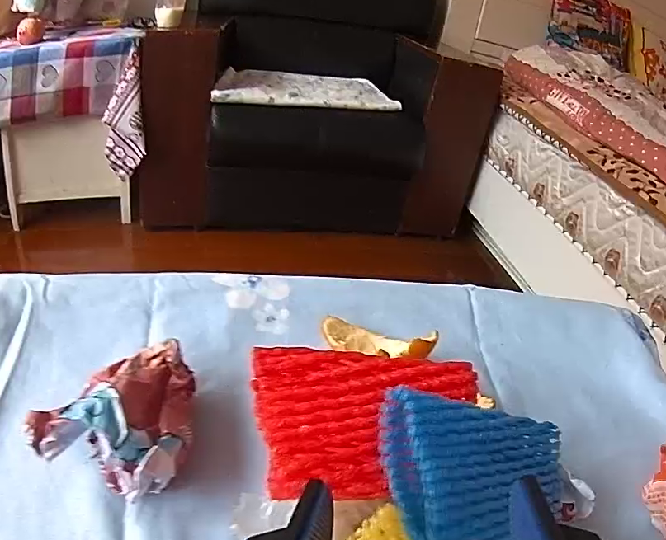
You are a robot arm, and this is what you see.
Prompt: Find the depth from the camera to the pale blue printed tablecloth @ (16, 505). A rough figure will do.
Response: 19 centimeters

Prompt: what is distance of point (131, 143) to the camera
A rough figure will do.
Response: 119 centimeters

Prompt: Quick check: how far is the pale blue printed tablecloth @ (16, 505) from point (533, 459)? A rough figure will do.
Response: 23 centimeters

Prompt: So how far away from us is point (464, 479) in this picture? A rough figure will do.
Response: 15 centimeters

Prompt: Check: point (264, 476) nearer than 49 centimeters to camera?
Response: yes

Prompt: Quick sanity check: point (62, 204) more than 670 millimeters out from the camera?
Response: yes

